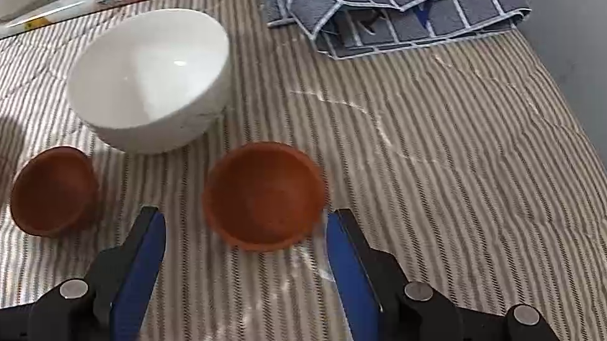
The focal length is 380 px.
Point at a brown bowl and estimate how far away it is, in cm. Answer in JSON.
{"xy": [265, 204], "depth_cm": 23.7}
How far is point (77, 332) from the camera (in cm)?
6.4
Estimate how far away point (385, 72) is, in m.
0.305
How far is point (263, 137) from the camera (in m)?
0.280
